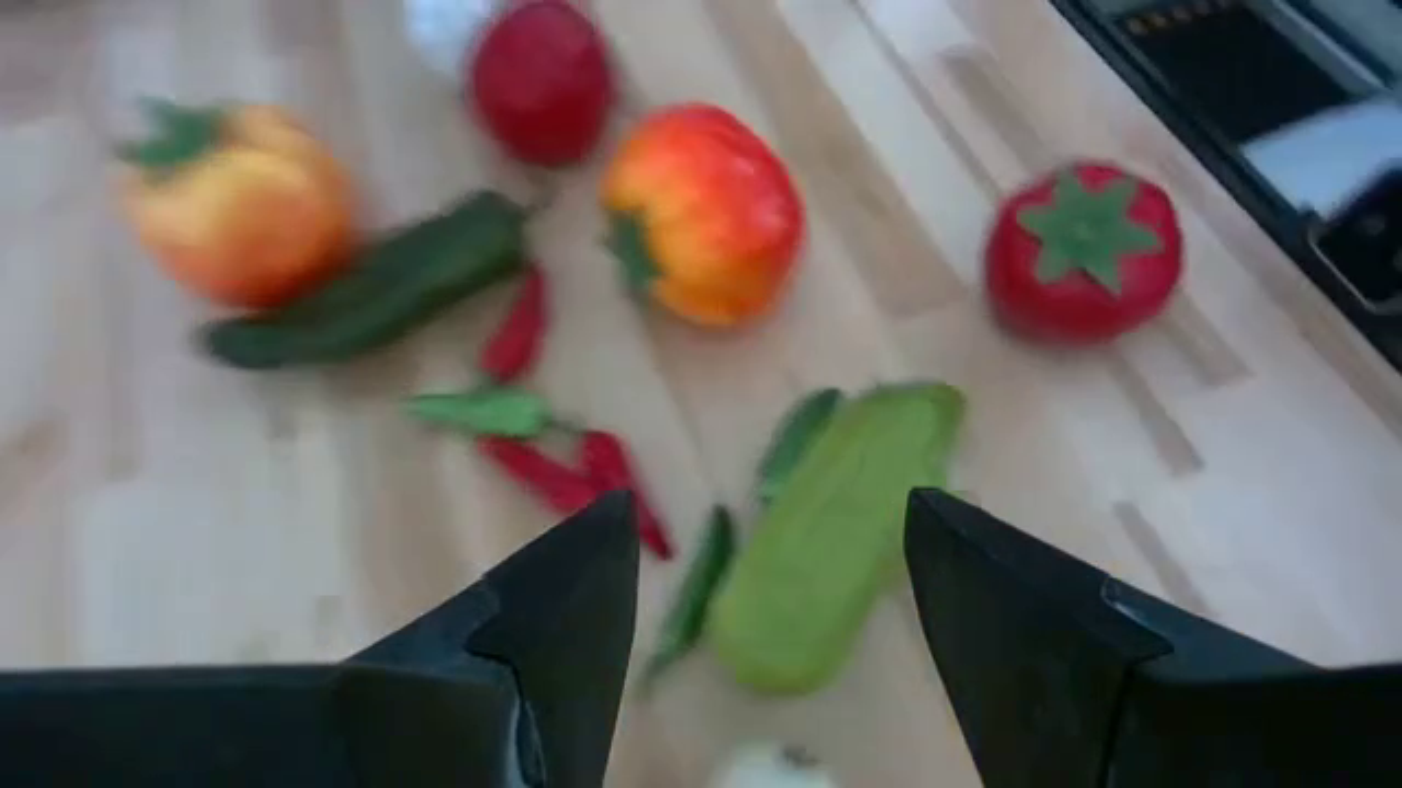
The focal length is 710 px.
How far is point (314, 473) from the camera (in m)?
0.265
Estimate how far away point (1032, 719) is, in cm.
7.2
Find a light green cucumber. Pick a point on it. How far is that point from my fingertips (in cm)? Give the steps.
Where the fingertips would meet: pixel (774, 525), depth ~ 11.0 cm
Light green cucumber: pixel (833, 537), depth ~ 21.0 cm
Forward = object depth - fingertip depth = 21.0 - 11.0 = 10.0 cm
Right of the fingertips ~ 2.7 cm
Down from the fingertips ~ 2.1 cm
Distance = sqrt(forward**2 + right**2 + down**2) = sqrt(10.0**2 + 2.7**2 + 2.1**2) = 10.6 cm
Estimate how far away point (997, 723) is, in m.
0.080
